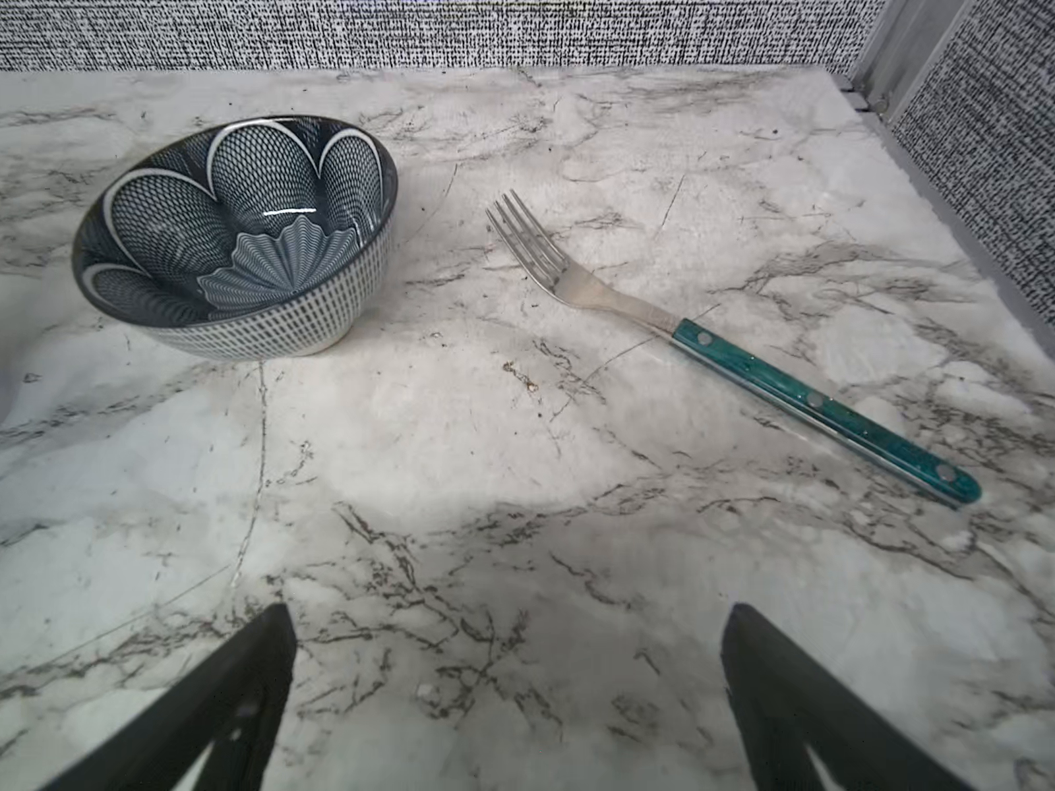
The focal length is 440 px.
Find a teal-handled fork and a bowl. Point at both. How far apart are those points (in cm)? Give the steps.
Teal-handled fork: pixel (560, 275), depth ≈ 22.5 cm
Bowl: pixel (231, 245), depth ≈ 20.5 cm
Gap across the image ≈ 15.5 cm
Depth gap = 22.5 − 20.5 = 2.0 cm
Straight-line distance = √(gap across the image² + depth gap²) = √(15.5² + 2.0²) = 15.6 cm
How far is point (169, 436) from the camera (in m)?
0.179
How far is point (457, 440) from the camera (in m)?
0.176
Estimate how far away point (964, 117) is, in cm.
30.6
